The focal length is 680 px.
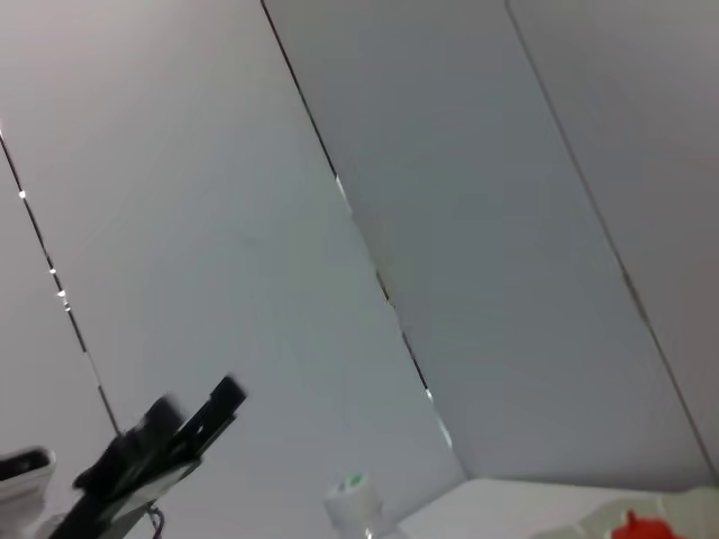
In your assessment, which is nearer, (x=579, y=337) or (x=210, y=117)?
(x=579, y=337)

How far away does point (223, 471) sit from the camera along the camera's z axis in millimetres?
857

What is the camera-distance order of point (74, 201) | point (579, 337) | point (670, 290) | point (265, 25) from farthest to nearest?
point (265, 25) > point (74, 201) > point (579, 337) > point (670, 290)

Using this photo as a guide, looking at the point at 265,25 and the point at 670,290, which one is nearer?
the point at 670,290

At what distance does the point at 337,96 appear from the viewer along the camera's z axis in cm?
92.9

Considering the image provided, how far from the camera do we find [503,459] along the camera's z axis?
90.1 cm

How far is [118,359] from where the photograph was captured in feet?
2.714

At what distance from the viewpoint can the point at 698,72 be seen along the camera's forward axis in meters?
0.513

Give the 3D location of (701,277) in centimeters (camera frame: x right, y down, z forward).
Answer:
(27.7, 0.6, 56.9)

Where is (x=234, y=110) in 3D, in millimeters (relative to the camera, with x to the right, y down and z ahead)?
(-185, -224, 952)

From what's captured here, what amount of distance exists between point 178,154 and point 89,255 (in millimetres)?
177

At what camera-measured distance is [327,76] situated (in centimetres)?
93.5

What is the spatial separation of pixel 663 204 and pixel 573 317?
17.0 cm

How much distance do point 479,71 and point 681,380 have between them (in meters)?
0.356

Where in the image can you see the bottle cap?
[354,492]

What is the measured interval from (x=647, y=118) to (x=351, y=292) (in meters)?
0.510

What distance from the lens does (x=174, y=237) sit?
2.898 feet

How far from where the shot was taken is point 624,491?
0.720 m
